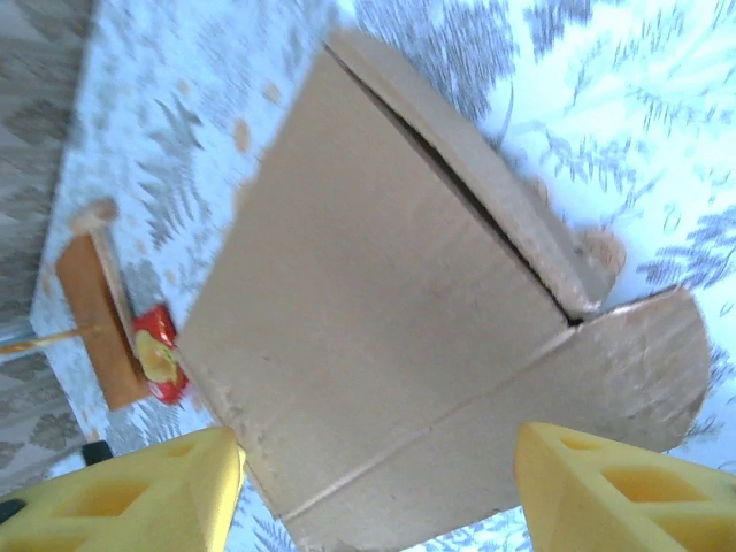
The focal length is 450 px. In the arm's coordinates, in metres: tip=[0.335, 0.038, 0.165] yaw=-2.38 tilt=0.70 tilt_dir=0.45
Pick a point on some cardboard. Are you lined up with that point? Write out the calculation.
Cardboard: pixel (395, 299)
Spot straight below the gripper: (534, 320)
Gap right in the image ≈ -0.063 m
Gap up in the image ≈ -0.004 m
Image right, in the arm's axes = (cos(yaw), sin(yaw)) = (cos(-2.38), sin(-2.38)) = (-0.724, -0.690)
Image up, in the arm's axes = (-sin(yaw), cos(yaw)) = (0.690, -0.724)
Move = gap right × image right + gap up × image up = -0.063 × (-0.724, -0.690) + (-0.004) × (0.690, -0.724) = (0.043, 0.046) m
Target = tip + move = (0.335, 0.038) + (0.043, 0.046) = (0.378, 0.084) m
Length of the move = √(0.043² + 0.046²) = 0.063 m
Lined up (within 0.02 m)? 0.063 ≥ 0.02, so no
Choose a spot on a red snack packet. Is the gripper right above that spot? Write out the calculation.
Red snack packet: pixel (154, 330)
Spot straight below the gripper: (534, 320)
Gap right in the image ≈ -0.392 m
Gap up in the image ≈ -0.104 m
Image right, in the arm's axes = (cos(yaw), sin(yaw)) = (cos(-2.38), sin(-2.38)) = (-0.724, -0.690)
Image up, in the arm's axes = (-sin(yaw), cos(yaw)) = (0.690, -0.724)
Move = gap right × image right + gap up × image up = -0.392 × (-0.724, -0.690) + (-0.104) × (0.690, -0.724) = (0.212, 0.346) m
Target = tip + move = (0.335, 0.038) + (0.212, 0.346) = (0.547, 0.384) m
Length of the move = √(0.212² + 0.346²) = 0.406 m
Lined up (within 0.02 m)? 0.406 ≥ 0.02, so no
